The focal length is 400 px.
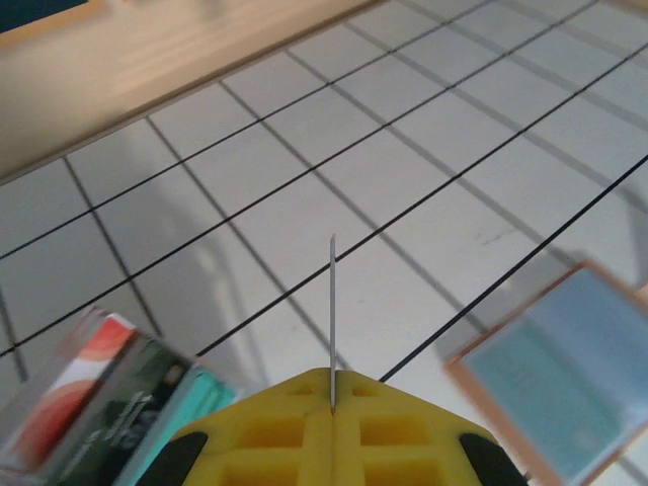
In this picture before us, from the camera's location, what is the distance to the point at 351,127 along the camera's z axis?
0.436 metres

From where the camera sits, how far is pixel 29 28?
0.386m

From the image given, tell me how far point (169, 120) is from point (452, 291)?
0.363 meters

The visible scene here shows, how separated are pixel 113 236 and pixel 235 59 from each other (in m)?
0.295

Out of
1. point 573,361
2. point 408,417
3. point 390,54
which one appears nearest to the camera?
point 408,417

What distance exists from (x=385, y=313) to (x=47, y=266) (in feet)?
1.002

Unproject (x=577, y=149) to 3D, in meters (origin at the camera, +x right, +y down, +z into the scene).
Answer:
(0.256, -0.096, 0.397)

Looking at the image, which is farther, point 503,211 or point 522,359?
point 503,211

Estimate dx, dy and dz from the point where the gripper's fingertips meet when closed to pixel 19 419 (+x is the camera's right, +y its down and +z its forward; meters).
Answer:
(-0.161, 0.058, 0.115)

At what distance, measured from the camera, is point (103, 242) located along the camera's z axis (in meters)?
0.372

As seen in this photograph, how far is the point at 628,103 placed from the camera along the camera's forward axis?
0.429 m

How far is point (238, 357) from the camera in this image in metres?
0.303

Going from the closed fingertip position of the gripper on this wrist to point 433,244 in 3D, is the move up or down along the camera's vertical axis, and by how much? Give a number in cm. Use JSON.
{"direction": "up", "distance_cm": 3.5}

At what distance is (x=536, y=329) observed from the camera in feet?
0.957

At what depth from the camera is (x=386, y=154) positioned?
0.410 m

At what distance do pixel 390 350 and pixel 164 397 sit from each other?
15.8 cm

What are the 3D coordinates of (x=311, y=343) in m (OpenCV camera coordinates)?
(-0.008, 0.075, 0.306)

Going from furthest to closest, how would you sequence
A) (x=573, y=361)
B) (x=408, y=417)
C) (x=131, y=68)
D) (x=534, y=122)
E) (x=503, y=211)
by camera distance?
(x=131, y=68) > (x=534, y=122) > (x=503, y=211) > (x=573, y=361) > (x=408, y=417)

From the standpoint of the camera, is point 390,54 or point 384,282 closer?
point 384,282

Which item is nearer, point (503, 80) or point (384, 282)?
point (384, 282)

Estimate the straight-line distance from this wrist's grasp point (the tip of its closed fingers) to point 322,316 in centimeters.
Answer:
22.5

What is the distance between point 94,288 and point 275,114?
0.854 feet

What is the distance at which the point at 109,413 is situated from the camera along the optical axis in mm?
225

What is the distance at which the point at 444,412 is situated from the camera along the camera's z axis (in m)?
0.071

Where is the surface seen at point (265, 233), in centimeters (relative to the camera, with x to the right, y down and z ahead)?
(-5.1, -1.1, 36.6)

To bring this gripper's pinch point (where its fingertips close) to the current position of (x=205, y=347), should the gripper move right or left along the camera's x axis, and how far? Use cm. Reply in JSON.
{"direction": "left", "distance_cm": 9.2}

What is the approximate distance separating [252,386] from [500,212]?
0.260m
